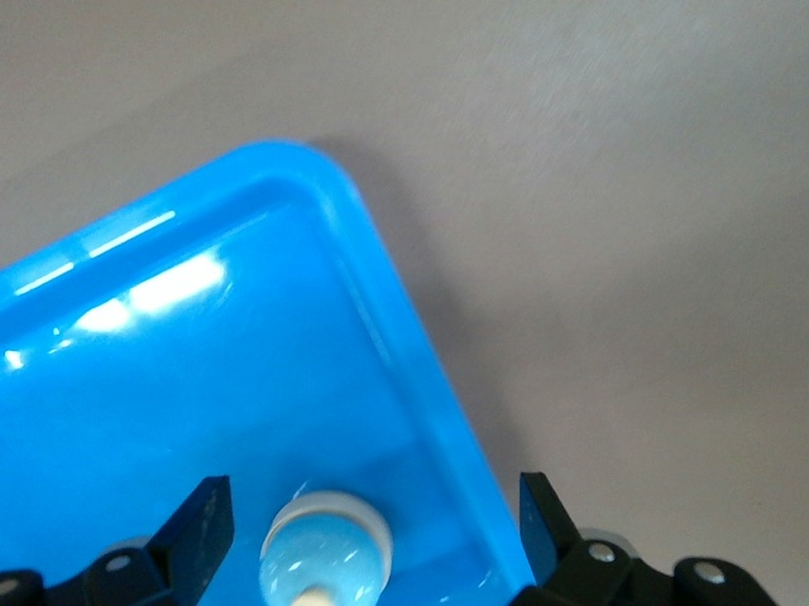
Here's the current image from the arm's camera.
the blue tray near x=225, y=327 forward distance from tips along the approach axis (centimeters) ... 7
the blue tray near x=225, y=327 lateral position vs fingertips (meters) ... 0.07 to the left
